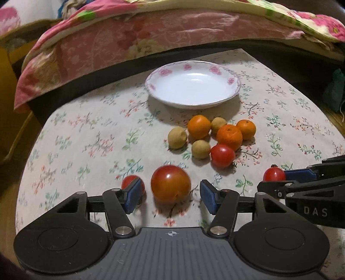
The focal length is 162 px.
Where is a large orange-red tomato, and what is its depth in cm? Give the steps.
Position in the image: (171, 183)
Opposite edges: (150, 185), (191, 185)
Span in pixels = 191 - 150 = 41 px
True span ~ 4.2 cm
Distance = focal length * true span / span in pixels = 162 * 4.2 / 41 = 16.6 cm
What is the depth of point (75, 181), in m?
0.199
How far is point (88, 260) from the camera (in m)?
0.039
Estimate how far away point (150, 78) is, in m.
0.309
